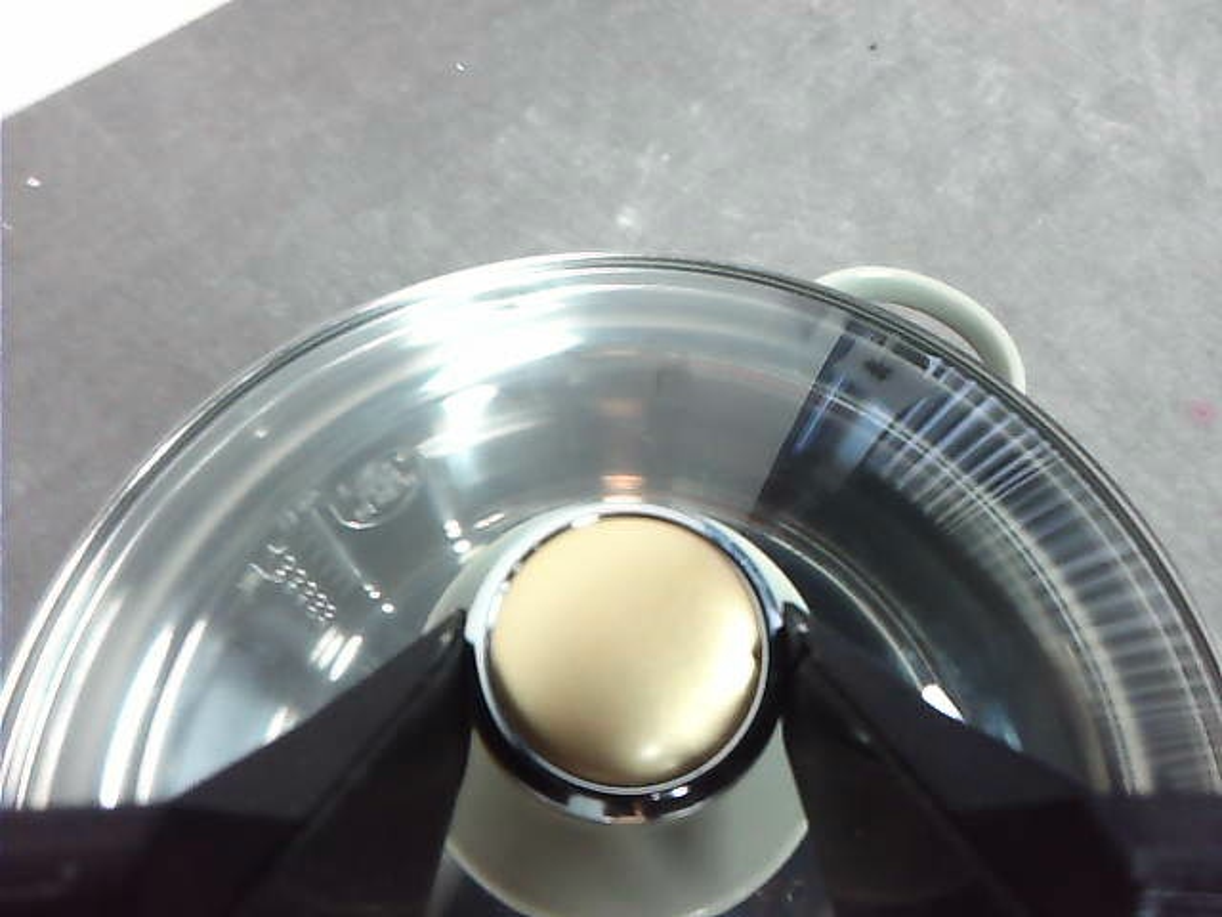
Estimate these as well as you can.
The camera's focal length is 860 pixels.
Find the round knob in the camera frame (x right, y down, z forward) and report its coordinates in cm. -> (0.0, 2.6, 11.6)
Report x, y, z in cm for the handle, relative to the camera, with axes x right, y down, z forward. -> (8.2, -4.8, 24.8)
